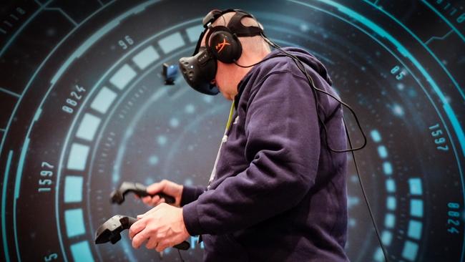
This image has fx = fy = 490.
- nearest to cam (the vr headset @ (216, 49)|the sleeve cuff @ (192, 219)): the sleeve cuff
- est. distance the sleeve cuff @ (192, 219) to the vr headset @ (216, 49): 0.52 meters
